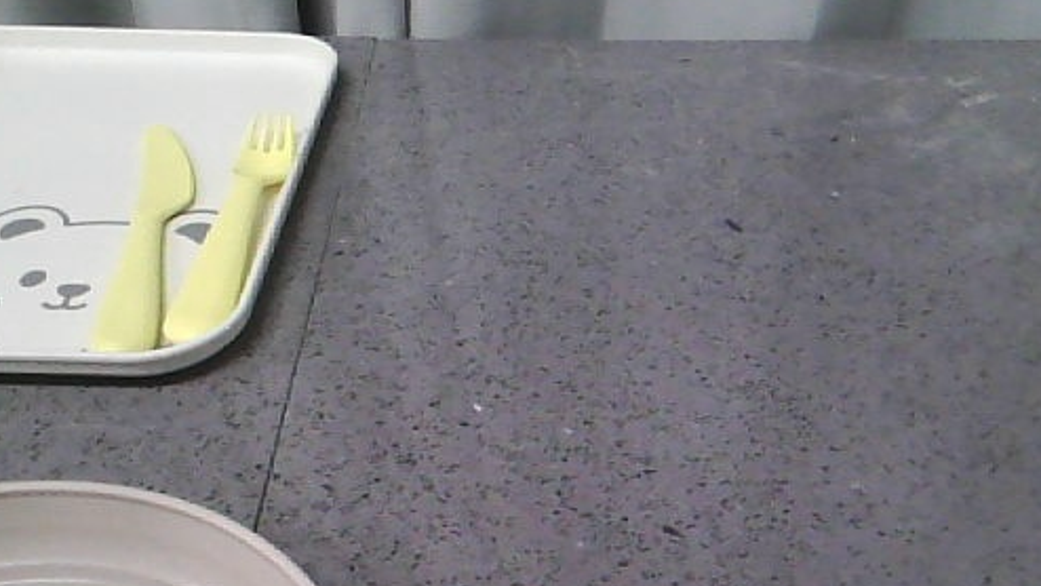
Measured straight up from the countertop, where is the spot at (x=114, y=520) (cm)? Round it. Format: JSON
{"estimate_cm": 2}
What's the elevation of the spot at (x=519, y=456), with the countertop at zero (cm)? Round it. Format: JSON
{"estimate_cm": 0}
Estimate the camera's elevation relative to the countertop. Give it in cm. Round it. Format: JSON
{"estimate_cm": 23}
